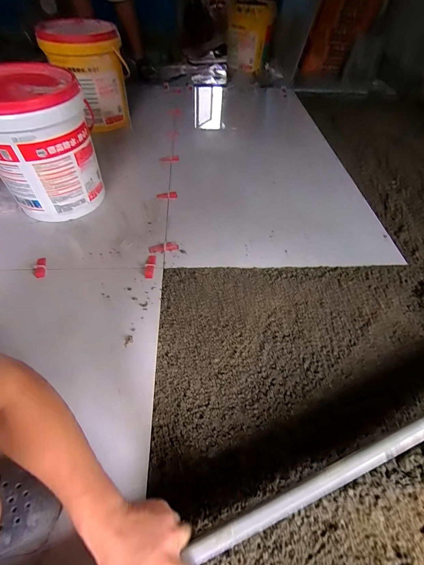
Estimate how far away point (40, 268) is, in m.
0.747
